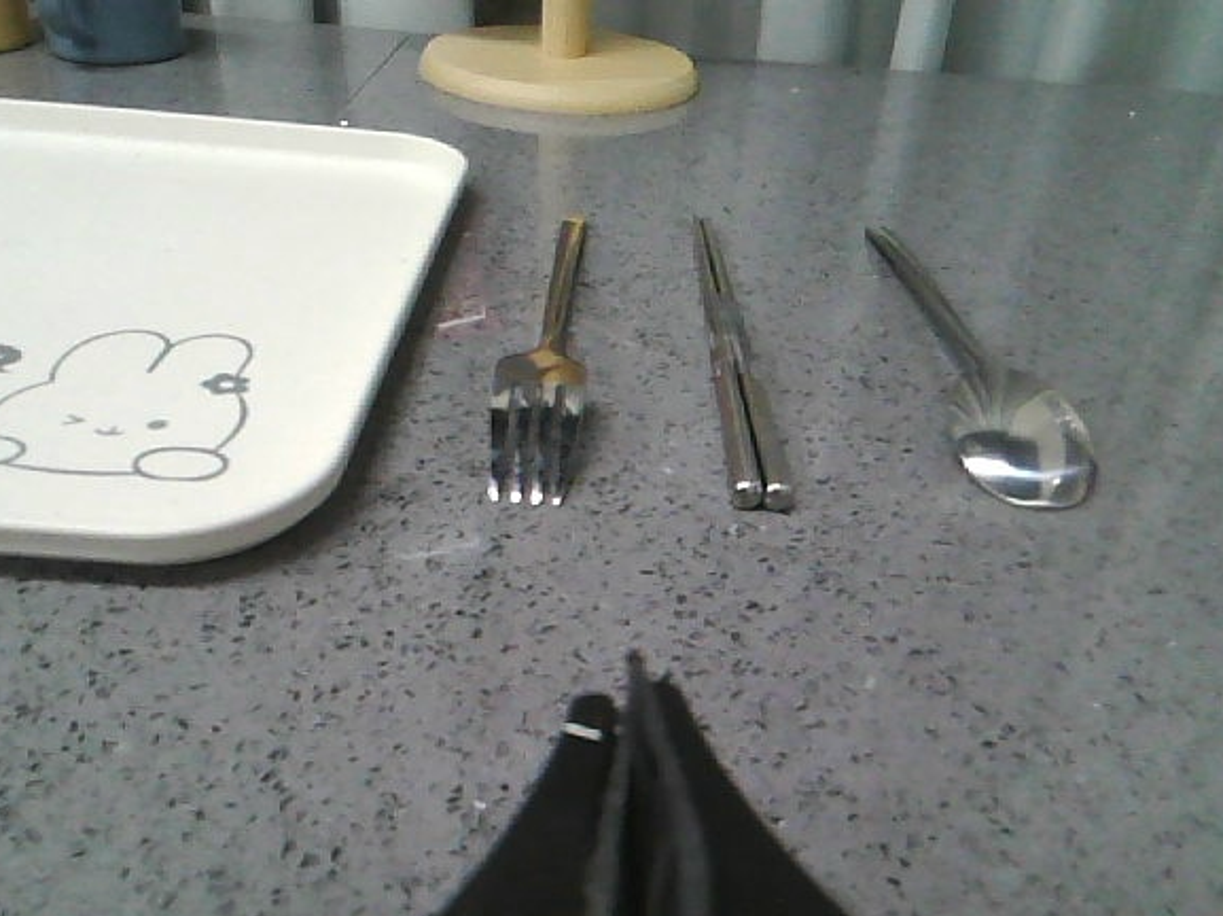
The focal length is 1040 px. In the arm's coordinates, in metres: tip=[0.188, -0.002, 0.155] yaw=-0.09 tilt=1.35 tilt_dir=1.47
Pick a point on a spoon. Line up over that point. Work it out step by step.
Spoon: pixel (990, 393)
Spot straight below the gripper: below the image
Error right in the image ≈ 0.105 m
Error up in the image ≈ 0.183 m
Image right, in the arm's axes = (cos(yaw), sin(yaw)) = (cos(-0.09), sin(-0.09)) = (0.996, -0.090)
Image up, in the arm's axes = (-sin(yaw), cos(yaw)) = (0.090, 0.996)
Move = error right × image right + error up × image up = 0.105 × (0.996, -0.090) + 0.183 × (0.090, 0.996) = (0.121, 0.173) m
Goal = tip + move = (0.188, -0.002) + (0.121, 0.173) = (0.309, 0.171) m
Length of the move = √(0.121² + 0.173²) = 0.211 m
Lined up before the move (within 0.02 m)? 0.211 ≥ 0.02, so no
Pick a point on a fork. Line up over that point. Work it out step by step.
Fork: pixel (541, 384)
Spot straight below the gripper: below the image
Error right in the image ≈ -0.020 m
Error up in the image ≈ 0.147 m
Image right, in the arm's axes = (cos(yaw), sin(yaw)) = (cos(-0.09), sin(-0.09)) = (0.996, -0.090)
Image up, in the arm's axes = (-sin(yaw), cos(yaw)) = (0.090, 0.996)
Move = error right × image right + error up × image up = -0.020 × (0.996, -0.090) + 0.147 × (0.090, 0.996) = (-0.007, 0.148) m
Goal = tip + move = (0.188, -0.002) + (-0.007, 0.148) = (0.181, 0.146) m
Length of the move = √((-0.007)² + 0.148²) = 0.148 m
Lined up before the move (within 0.02 m)? 0.148 ≥ 0.02, so no
